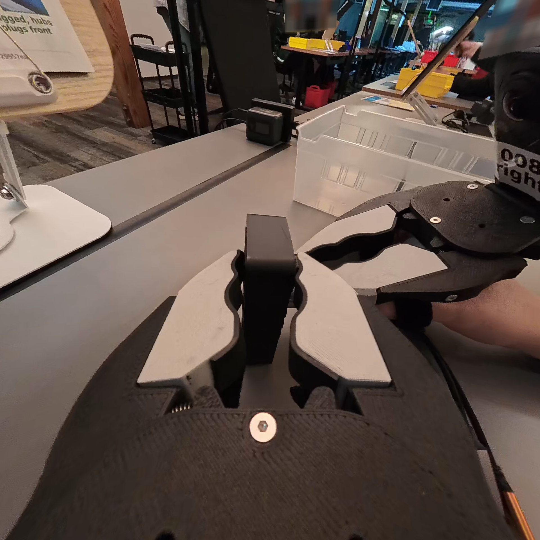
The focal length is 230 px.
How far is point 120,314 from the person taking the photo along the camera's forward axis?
0.196 m

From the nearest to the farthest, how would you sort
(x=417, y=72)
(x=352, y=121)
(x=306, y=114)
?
(x=352, y=121) < (x=306, y=114) < (x=417, y=72)

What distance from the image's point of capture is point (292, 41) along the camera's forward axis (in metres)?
3.338

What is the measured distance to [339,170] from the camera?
0.291 meters

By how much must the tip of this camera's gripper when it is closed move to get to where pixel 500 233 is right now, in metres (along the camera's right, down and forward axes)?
(0.129, -0.011, -0.017)

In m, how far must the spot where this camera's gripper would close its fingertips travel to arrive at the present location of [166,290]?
0.127

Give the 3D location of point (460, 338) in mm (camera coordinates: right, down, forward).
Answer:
(181, 66, 216)

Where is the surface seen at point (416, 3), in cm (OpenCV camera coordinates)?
(293.2, -532.3, 452.1)

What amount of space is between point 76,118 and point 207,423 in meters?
3.663

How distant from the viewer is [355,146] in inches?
10.35

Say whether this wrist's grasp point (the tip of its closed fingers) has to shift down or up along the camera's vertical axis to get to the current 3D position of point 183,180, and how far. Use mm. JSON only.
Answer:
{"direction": "up", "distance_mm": 136}

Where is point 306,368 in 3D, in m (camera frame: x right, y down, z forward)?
(0.011, 0.030, 0.069)

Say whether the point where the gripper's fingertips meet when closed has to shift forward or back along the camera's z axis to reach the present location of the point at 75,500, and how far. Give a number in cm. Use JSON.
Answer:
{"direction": "back", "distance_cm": 10.3}

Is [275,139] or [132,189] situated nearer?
[132,189]

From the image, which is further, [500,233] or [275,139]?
[275,139]

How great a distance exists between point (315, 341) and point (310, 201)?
0.993 feet

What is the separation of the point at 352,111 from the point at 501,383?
1155 mm

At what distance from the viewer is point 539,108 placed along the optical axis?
0.320 feet

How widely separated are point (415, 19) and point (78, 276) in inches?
291.32

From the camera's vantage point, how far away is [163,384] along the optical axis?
0.205 feet

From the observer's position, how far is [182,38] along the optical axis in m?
1.910

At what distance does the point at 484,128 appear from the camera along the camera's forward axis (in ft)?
3.408

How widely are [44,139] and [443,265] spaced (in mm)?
3096

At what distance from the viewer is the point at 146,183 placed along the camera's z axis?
0.349m

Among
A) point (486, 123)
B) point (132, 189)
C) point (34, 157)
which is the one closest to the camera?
point (132, 189)

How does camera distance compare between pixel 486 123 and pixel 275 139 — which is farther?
pixel 486 123

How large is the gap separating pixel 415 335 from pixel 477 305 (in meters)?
0.071
